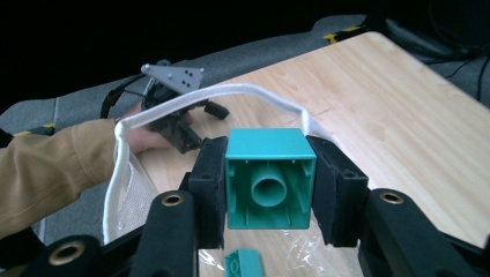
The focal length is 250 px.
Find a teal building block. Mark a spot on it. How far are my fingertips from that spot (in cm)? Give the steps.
Where the fingertips would meet: at (264, 153), depth ~ 11.2 cm
Teal building block: at (242, 261), depth ~ 29.0 cm
Forward = object depth - fingertip depth = 29.0 - 11.2 = 17.8 cm
Right of the fingertips ~ -1.2 cm
Down from the fingertips ~ 13.6 cm
Distance = sqrt(forward**2 + right**2 + down**2) = sqrt(17.8**2 + (-1.2)**2 + 13.6**2) = 22.4 cm
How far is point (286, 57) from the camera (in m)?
1.405
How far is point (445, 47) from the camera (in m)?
1.377
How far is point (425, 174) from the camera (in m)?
0.350
